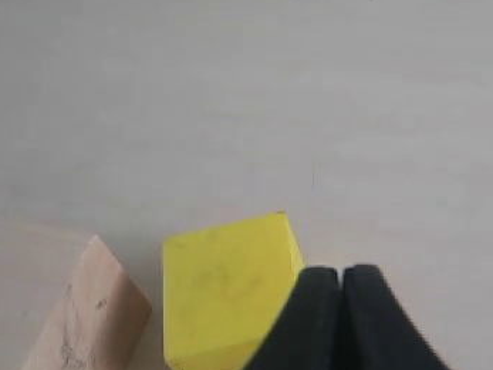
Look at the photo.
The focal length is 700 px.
> lateral delta fingertips to the yellow cube
left by 4.4 cm
> Along the approach direction, how far must the gripper still advance to reach the yellow cube?
16.9 cm
